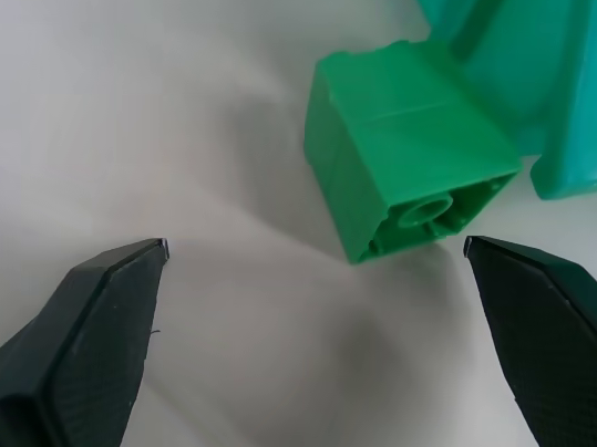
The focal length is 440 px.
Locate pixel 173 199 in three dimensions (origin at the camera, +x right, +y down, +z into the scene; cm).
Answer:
(-3.1, -0.6, 10.9)

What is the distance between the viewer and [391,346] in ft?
0.336

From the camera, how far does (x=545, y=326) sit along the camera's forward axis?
0.072 m

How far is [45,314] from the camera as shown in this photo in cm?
6.3

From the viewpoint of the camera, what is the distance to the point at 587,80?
0.248ft

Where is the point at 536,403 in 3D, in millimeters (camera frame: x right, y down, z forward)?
(40, 31, 74)

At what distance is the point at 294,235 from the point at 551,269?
5.8cm

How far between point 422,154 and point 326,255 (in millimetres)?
37

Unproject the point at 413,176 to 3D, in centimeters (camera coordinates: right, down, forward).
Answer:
(2.2, -0.9, 8.4)

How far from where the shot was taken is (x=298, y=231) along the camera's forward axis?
0.112 meters

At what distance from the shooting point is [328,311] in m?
0.104

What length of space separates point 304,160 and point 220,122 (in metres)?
0.025

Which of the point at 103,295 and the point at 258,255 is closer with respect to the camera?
the point at 103,295

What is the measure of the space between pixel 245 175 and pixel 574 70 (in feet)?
0.247

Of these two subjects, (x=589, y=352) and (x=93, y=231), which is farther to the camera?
(x=93, y=231)

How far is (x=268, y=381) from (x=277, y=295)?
19 millimetres

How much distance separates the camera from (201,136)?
11.6 centimetres

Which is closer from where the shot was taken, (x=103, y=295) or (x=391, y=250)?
(x=103, y=295)

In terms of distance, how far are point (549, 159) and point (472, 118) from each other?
0.017 m

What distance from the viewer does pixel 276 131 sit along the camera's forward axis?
121 millimetres

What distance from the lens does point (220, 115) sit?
0.119m
